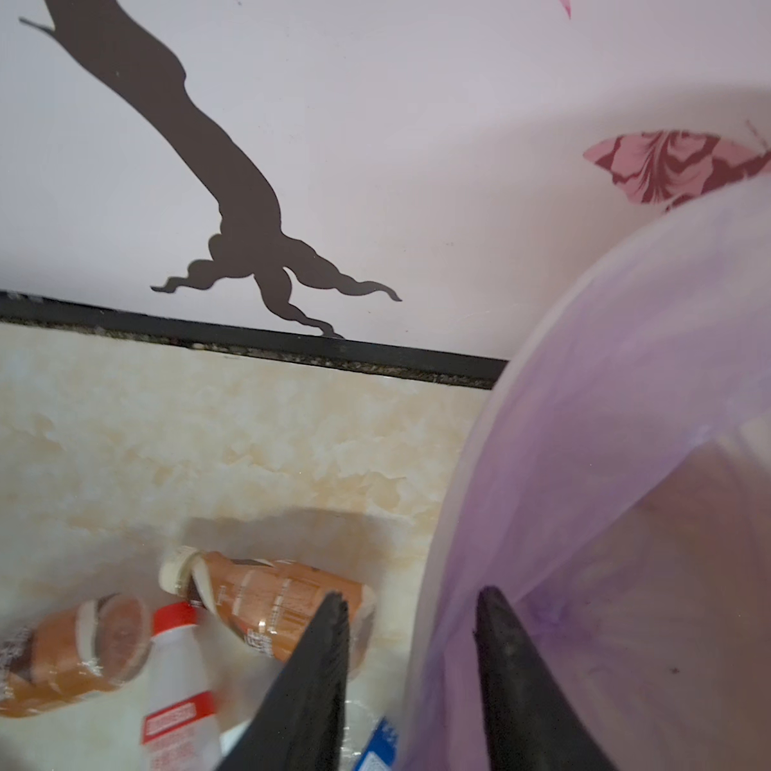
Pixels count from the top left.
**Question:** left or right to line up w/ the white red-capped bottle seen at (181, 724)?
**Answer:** Left.

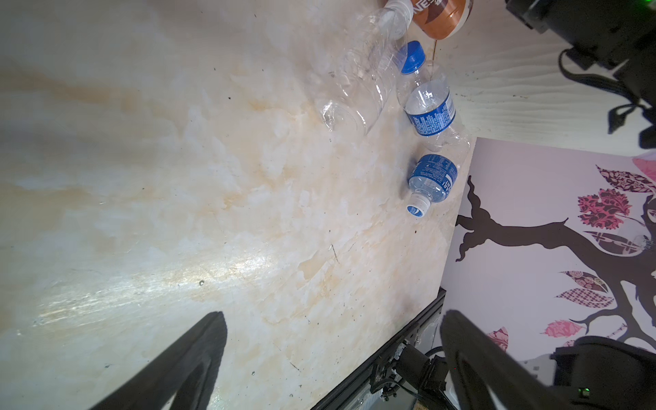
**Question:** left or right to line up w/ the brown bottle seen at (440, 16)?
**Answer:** Right.

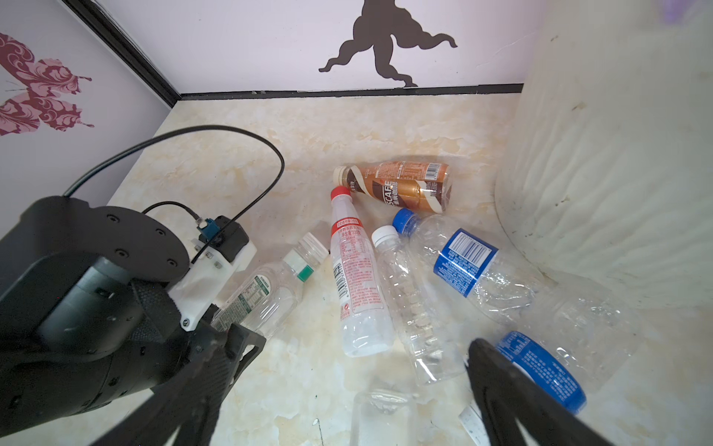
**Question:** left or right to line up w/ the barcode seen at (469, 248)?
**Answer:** Right.

